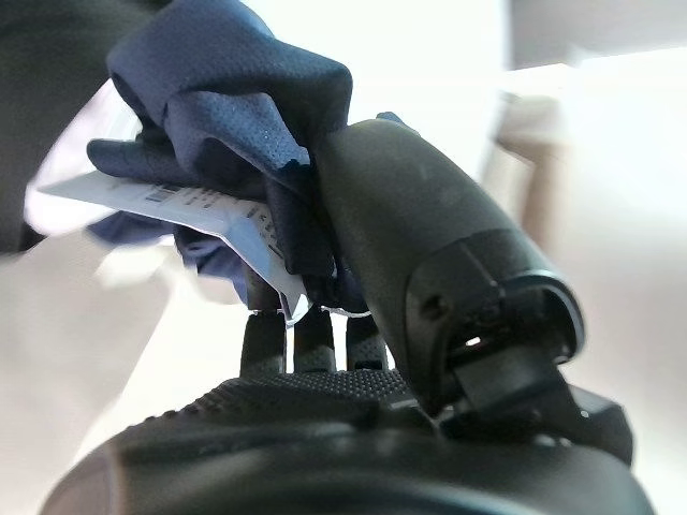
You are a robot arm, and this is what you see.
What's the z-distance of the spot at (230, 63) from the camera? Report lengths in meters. 0.079 m
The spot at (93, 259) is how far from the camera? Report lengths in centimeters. 35.4 cm
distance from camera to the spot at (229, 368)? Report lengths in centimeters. 54.5 cm
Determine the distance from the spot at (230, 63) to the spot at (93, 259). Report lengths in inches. 14.4 in
